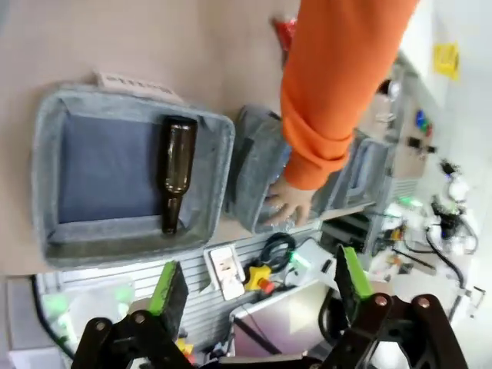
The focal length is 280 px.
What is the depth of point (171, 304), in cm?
11.1
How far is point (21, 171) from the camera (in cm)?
28.6
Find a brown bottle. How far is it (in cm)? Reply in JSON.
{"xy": [178, 134], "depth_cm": 38.9}
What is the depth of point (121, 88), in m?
0.298
